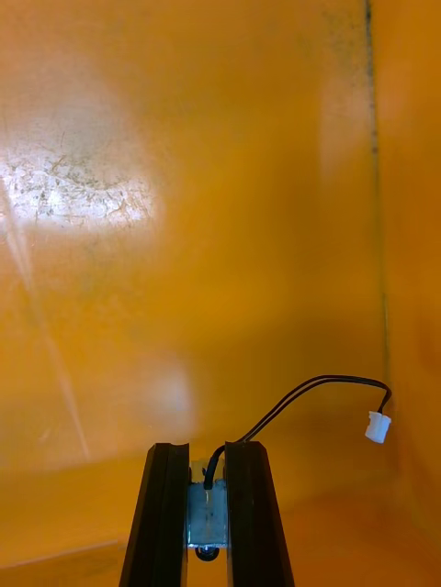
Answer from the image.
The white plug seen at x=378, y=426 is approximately 1.0 centimeters in width.
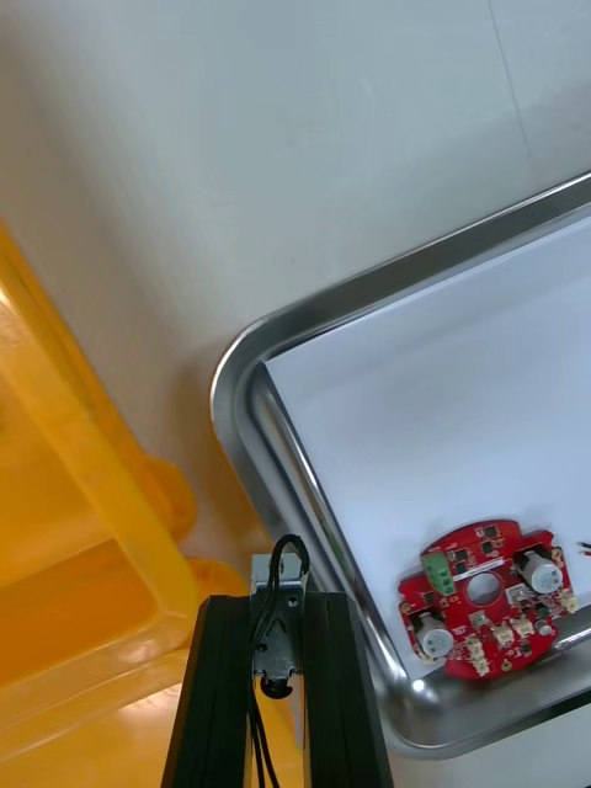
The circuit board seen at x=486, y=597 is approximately 9.1 centimeters in width.
